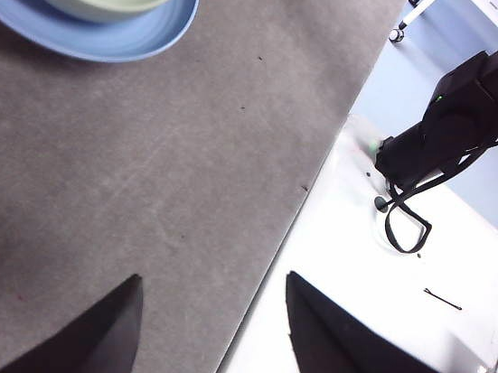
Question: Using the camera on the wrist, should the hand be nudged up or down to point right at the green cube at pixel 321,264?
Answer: I can't answer that: there isn't a green cube in the photo.

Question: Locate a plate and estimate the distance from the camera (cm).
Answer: 128,37, 40 centimetres

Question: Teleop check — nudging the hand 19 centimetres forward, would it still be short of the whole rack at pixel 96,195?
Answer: I'd need a view that shows the whole rack, and this one doesn't.

